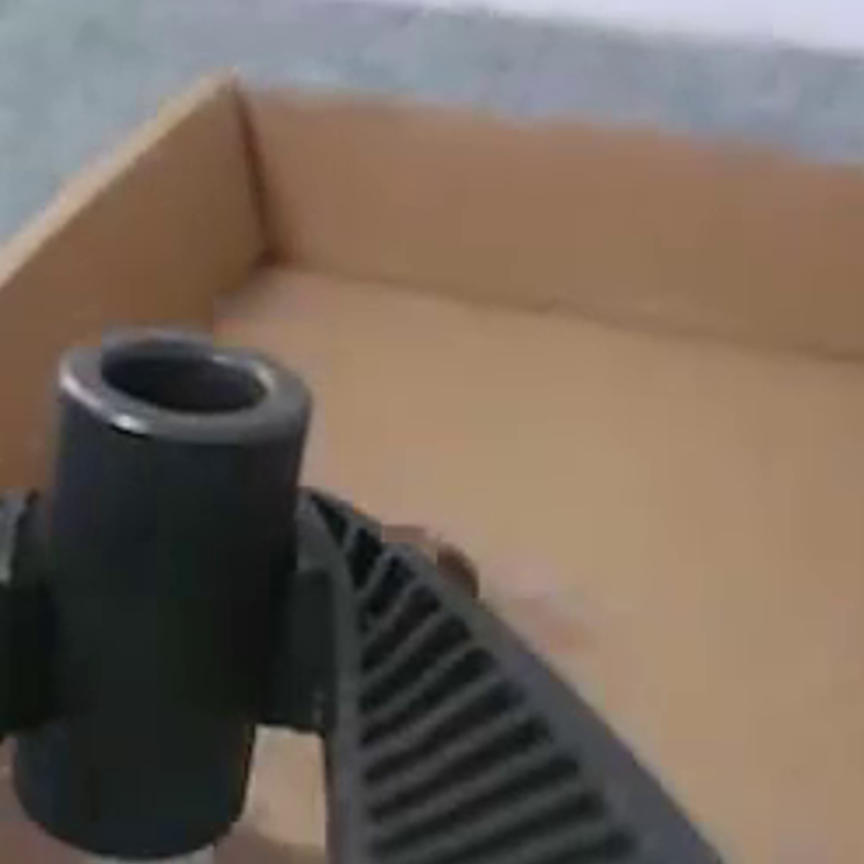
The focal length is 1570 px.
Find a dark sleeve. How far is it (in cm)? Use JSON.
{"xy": [155, 645], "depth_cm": 11.2}
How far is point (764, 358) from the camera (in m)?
0.28
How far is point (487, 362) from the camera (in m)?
0.28
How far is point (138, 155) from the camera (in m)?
0.28
